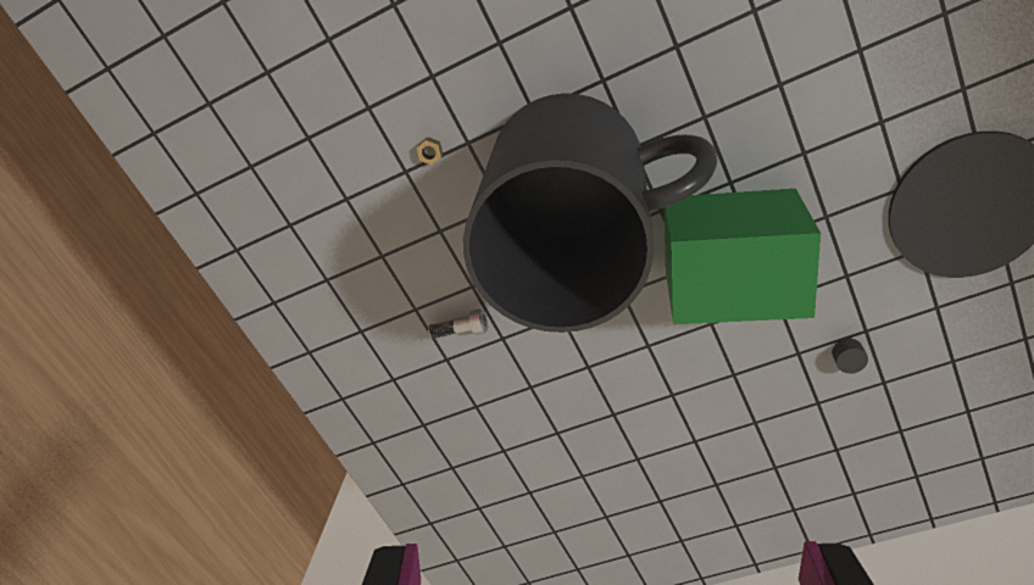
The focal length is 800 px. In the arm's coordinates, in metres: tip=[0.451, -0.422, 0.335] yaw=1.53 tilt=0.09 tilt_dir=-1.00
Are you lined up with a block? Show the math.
Block: pixel (741, 257)
Where the gripper would land: (604, 67)
Offset right in the picture ~ 0.071 m
Offset up in the picture ~ -0.083 m
Picture right, in the arm's axes = (cos(yaw), sin(yaw)) = (cos(1.53), sin(1.53)) = (0.041, 0.999)
Picture up, in the arm's axes = (-sin(yaw), cos(yaw)) = (-0.999, 0.041)
Move = offset right * picture right + offset up * picture up = 0.071 * (0.041, 0.999) + (-0.083) * (-0.999, 0.041) = (0.086, 0.068) m
New position = tip + move = (0.451, -0.422) + (0.086, 0.068) = (0.537, -0.354) m
Distance to move = sqrt(0.086**2 + 0.068**2) = 0.110 m
Lined up (within 0.02 m)? 0.110 >= 0.02, so no
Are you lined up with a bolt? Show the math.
Bolt: pixel (460, 326)
Where the gripper would land: (604, 67)
Offset right in the picture ~ -0.087 m
Offset up in the picture ~ -0.158 m
Picture right, in the arm's axes = (cos(yaw), sin(yaw)) = (cos(1.53), sin(1.53)) = (0.041, 0.999)
Picture up, in the arm's axes = (-sin(yaw), cos(yaw)) = (-0.999, 0.041)
Move = offset right * picture right + offset up * picture up = -0.087 * (0.041, 0.999) + (-0.158) * (-0.999, 0.041) = (0.154, -0.093) m
New position = tip + move = (0.451, -0.422) + (0.154, -0.093) = (0.605, -0.515) m
Distance to move = sqrt(0.154**2 + (-0.093)**2) = 0.180 m
Lined up (within 0.02 m)? 0.180 >= 0.02, so no
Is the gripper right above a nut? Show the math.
Nut: pixel (424, 155)
Where the gripper would land: (604, 67)
Offset right in the picture ~ -0.102 m
Offset up in the picture ~ -0.049 m
Picture right, in the arm's axes = (cos(yaw), sin(yaw)) = (cos(1.53), sin(1.53)) = (0.041, 0.999)
Picture up, in the arm's axes = (-sin(yaw), cos(yaw)) = (-0.999, 0.041)
Move = offset right * picture right + offset up * picture up = -0.102 * (0.041, 0.999) + (-0.049) * (-0.999, 0.041) = (0.045, -0.104) m
New position = tip + move = (0.451, -0.422) + (0.045, -0.104) = (0.496, -0.526) m
Distance to move = sqrt(0.045**2 + (-0.104)**2) = 0.113 m
Lined up (within 0.02 m)? 0.113 >= 0.02, so no
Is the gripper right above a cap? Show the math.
Cap: pixel (850, 356)
Where the gripper would land: (604, 67)
Offset right in the picture ~ 0.152 m
Offset up in the picture ~ -0.173 m
Picture right, in the arm's axes = (cos(yaw), sin(yaw)) = (cos(1.53), sin(1.53)) = (0.041, 0.999)
Picture up, in the arm's axes = (-sin(yaw), cos(yaw)) = (-0.999, 0.041)
Move = offset right * picture right + offset up * picture up = 0.152 * (0.041, 0.999) + (-0.173) * (-0.999, 0.041) = (0.179, 0.145) m
New position = tip + move = (0.451, -0.422) + (0.179, 0.145) = (0.630, -0.277) m
Distance to move = sqrt(0.179**2 + 0.145**2) = 0.230 m
Lined up (within 0.02 m)? 0.230 >= 0.02, so no
